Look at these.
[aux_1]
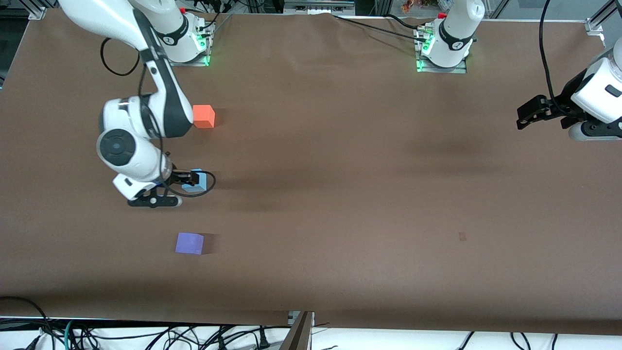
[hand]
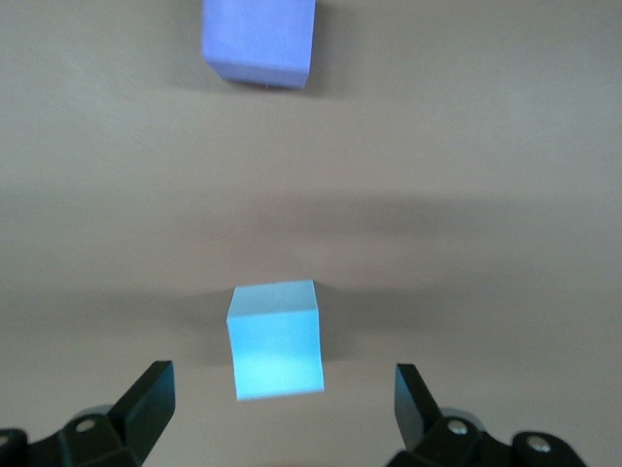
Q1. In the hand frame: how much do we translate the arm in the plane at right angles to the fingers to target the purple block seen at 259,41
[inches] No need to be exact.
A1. Left by 1in / up by 6in

